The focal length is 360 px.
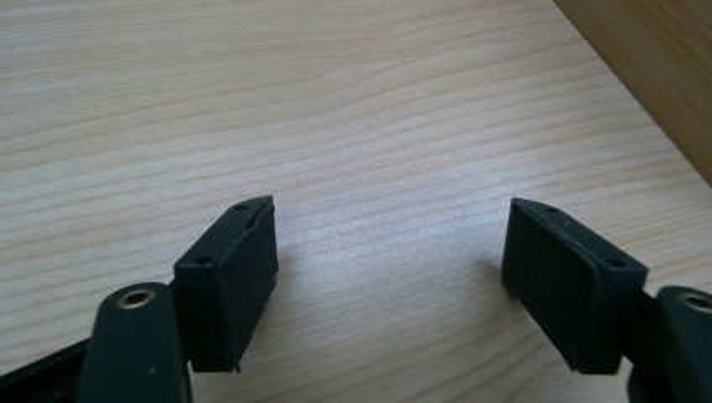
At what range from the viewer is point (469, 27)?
0.526 feet

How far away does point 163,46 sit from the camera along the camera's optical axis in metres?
0.155

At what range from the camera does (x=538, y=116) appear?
135 mm

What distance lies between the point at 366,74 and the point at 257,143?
0.172 feet

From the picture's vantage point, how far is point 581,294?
0.216 feet

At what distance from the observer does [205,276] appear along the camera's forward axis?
0.202ft

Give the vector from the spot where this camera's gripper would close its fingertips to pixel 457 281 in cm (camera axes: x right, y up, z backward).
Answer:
(1.9, -1.6, 0.8)

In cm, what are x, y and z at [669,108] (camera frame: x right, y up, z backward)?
(11.2, 3.3, -12.8)

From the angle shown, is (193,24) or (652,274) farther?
(193,24)

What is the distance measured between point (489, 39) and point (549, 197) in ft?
0.259

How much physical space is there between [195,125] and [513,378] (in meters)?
0.129

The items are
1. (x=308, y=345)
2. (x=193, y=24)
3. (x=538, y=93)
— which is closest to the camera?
(x=308, y=345)

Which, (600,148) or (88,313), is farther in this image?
(600,148)

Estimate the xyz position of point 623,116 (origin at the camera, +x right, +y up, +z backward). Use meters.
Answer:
(0.101, 0.032, -0.136)

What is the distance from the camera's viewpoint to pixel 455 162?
0.125 meters

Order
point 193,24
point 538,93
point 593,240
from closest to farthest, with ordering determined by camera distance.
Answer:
point 593,240, point 538,93, point 193,24

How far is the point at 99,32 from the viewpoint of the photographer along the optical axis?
159mm

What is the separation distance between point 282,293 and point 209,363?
0.037 m

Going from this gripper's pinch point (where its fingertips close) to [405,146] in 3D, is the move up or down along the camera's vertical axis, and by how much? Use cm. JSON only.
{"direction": "up", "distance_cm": 2.6}

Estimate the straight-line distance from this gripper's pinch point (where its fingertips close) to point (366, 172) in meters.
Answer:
0.020

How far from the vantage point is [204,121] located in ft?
0.438

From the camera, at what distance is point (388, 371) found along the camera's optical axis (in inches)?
3.65

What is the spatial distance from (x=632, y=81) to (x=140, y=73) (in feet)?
0.640

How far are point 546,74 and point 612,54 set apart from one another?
0.092 feet

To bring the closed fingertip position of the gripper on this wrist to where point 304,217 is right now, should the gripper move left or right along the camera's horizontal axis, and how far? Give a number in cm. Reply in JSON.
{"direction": "left", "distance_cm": 2.6}

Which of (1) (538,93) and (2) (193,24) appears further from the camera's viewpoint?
(2) (193,24)

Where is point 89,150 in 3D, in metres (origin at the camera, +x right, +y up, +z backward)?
(-0.093, 0.018, -0.127)
